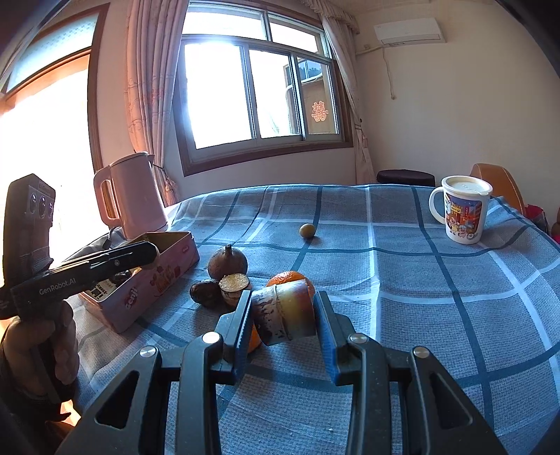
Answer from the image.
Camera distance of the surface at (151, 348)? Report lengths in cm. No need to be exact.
7 cm.

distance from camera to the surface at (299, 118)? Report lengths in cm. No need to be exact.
174 cm.

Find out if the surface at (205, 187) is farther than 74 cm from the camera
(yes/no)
Yes.

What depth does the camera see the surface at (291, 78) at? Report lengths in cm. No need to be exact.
157 cm.

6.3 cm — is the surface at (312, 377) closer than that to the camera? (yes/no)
No.

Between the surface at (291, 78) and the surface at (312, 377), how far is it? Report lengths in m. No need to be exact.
2.15 m.

